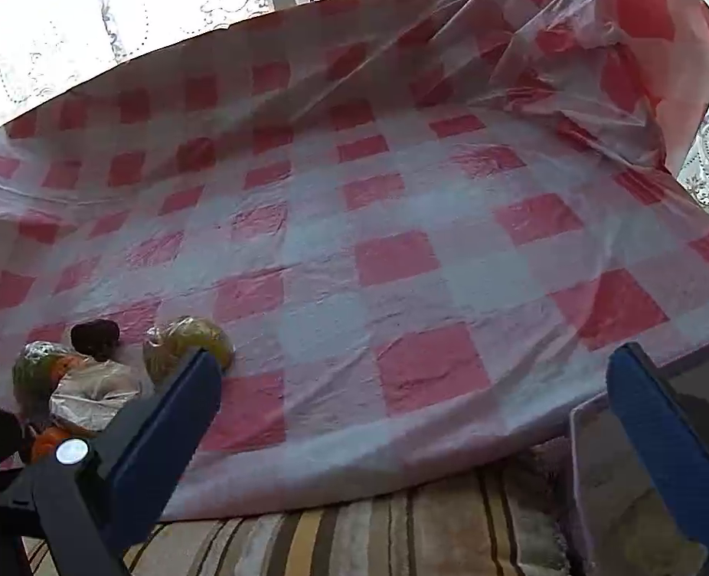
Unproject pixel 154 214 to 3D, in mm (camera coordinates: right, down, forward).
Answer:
(-244, -80, 531)

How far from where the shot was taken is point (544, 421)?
213 mm

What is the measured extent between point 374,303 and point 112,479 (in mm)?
253

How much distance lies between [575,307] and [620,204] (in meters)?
0.122

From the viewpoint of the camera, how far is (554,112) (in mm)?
424

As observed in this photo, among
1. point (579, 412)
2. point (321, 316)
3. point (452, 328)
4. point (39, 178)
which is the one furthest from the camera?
point (39, 178)

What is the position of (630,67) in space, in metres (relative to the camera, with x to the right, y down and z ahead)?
(0.235, -0.184, 0.322)

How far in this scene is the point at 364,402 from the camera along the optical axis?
0.837ft

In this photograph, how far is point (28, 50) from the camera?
65.0 centimetres

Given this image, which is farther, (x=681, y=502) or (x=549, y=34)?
(x=549, y=34)

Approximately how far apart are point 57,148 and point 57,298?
13.03 inches

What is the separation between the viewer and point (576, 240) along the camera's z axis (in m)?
0.308

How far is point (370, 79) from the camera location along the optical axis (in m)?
0.605

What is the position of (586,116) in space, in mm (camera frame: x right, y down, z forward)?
(214, -156, 377)

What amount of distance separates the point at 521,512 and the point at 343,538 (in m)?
0.087

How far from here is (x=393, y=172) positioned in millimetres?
458

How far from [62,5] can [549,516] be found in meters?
0.970

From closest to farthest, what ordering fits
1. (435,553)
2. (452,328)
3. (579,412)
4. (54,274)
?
(435,553) < (579,412) < (452,328) < (54,274)

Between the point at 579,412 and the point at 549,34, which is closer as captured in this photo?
the point at 579,412

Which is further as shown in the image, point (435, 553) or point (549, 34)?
point (549, 34)

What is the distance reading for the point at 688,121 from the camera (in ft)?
1.137

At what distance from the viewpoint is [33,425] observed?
0.855 feet

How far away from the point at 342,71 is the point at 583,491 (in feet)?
1.981
